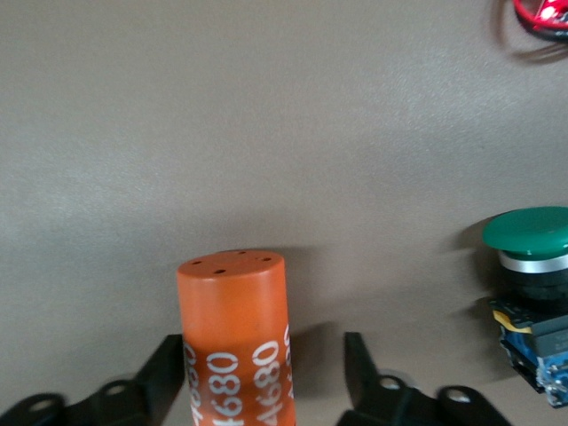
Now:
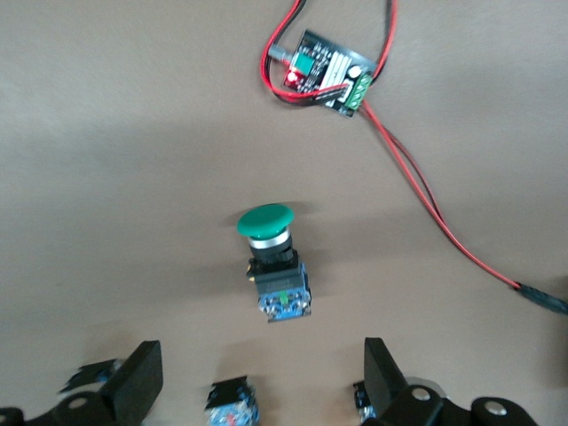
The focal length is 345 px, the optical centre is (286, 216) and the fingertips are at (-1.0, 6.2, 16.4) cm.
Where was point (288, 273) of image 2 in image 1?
out of view
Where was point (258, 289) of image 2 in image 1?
[542, 347]
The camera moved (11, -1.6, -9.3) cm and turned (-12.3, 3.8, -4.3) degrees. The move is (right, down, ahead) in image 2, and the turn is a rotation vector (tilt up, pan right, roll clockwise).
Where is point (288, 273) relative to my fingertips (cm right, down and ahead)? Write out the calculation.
In image 1: out of view, so can't triangulate
Estimated depth ≈ 23.4 cm
Right of the camera = (x - centre x) * depth / focal length = (288 - 286) * 23.4 / 345 = 0.1 cm
Down from the camera = (y - centre y) * depth / focal length = (273 - 216) * 23.4 / 345 = 3.9 cm
Offset = (right, down, depth) - fingertips = (0.1, 3.9, 23.4) - (-1.0, 6.2, 16.4) = (1.1, -2.3, 7.0) cm
Between the fingers? no
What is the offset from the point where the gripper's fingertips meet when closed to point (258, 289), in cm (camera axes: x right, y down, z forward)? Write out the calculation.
In image 1: (542, 347)
Lens distortion: small
Corrected for the turn = (542, 347) rotated by (12.3, -3.8, 4.3) degrees = (488, 280)
Shift in x = 488 - 258 = 230 px
Pixels from centre = 488 - 286 = 202 px
Depth = (focal length * move right - pixels from centre * move ahead) / shift = (345 * 11 - 202 * (-9.3)) / 230 = (3795 - (-1878.6)) / 230 = 5673.6 / 230 = 24.7 cm
Right of the camera = (x - centre x) * depth / focal length = (258 - 286) * 24.7 / 345 = -2.0 cm
Down from the camera = (y - centre y) * depth / focal length = (289 - 216) * 24.7 / 345 = 5.2 cm
Offset = (right, down, depth) - fingertips = (-2.0, 5.2, 24.7) - (-1.0, 6.2, 16.4) = (-1.0, -1.0, 8.3) cm
Between the fingers? no
